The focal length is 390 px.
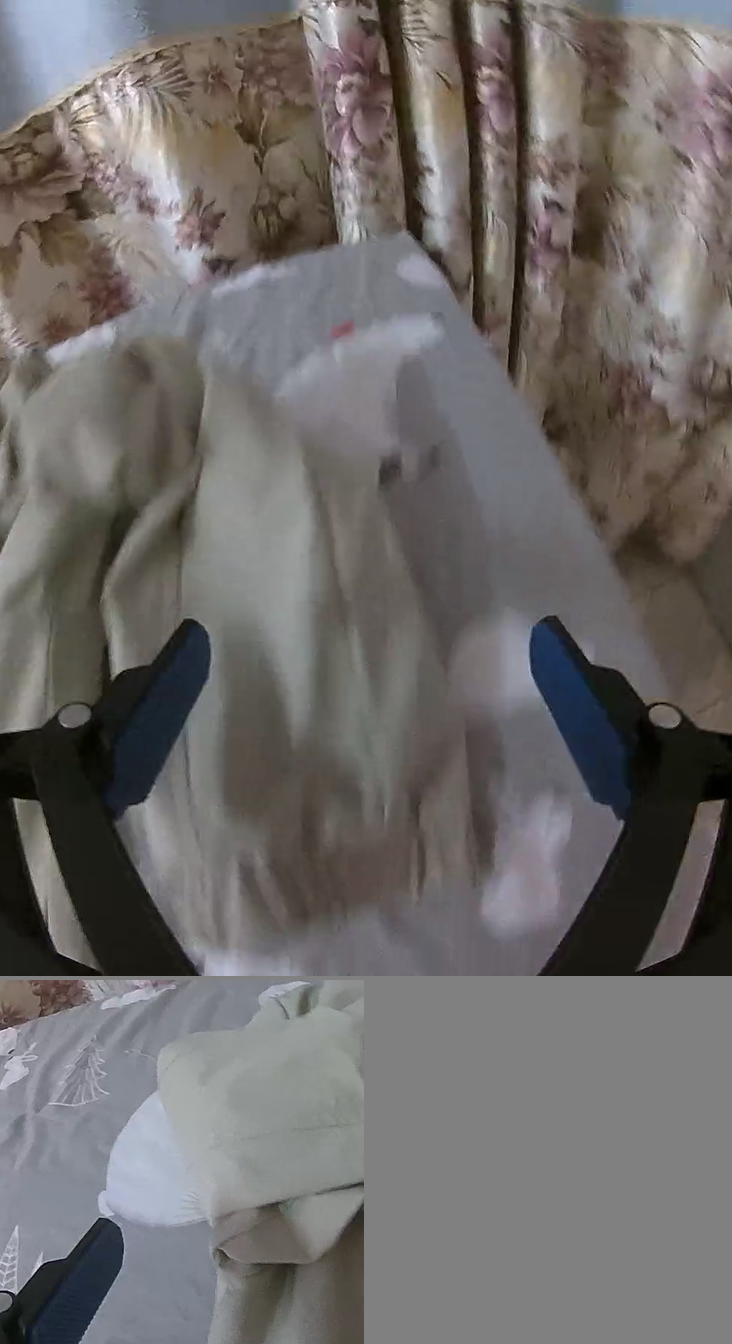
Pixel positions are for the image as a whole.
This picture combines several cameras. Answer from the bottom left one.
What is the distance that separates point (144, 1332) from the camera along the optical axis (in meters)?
0.171

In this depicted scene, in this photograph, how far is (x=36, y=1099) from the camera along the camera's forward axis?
0.299m

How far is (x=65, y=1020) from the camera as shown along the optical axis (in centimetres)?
36.9

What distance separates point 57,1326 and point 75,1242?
0.134 metres

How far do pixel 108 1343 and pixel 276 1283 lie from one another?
0.088 m

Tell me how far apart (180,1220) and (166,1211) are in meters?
0.010

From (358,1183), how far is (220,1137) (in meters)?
0.059

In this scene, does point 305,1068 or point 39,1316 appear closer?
point 39,1316

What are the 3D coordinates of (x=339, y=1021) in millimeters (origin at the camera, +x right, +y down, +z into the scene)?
(69, -63, 156)

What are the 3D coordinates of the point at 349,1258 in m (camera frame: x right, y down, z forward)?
(0.068, 0.042, 0.149)

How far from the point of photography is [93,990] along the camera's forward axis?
460 mm

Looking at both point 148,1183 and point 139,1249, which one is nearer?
point 139,1249

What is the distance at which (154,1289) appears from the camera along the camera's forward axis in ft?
0.602

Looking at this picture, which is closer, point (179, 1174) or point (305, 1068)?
point (305, 1068)

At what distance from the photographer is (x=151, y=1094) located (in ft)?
0.872

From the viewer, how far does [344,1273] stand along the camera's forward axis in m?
0.145

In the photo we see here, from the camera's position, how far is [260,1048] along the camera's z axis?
16.8 centimetres
